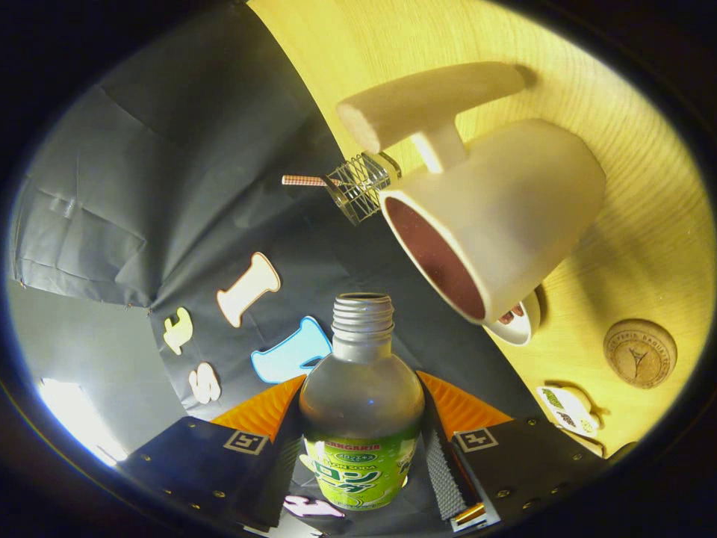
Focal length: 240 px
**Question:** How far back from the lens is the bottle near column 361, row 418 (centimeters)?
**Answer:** 8.5 cm.

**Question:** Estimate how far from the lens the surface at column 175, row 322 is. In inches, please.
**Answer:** Close to 34.8 in.

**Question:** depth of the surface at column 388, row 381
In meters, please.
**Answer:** Close to 0.097 m.

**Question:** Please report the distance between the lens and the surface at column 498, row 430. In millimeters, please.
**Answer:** 59 mm, roughly.

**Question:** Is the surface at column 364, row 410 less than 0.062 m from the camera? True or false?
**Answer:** false

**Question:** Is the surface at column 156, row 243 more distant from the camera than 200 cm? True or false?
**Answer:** false

